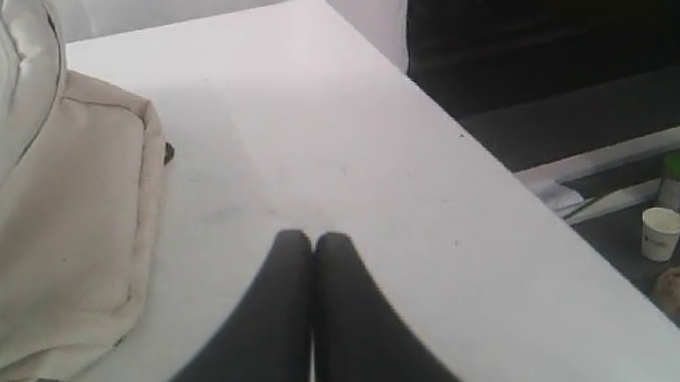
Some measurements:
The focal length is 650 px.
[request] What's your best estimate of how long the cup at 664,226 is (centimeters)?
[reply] 9.8 cm
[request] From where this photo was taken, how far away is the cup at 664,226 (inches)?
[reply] 48.9 in
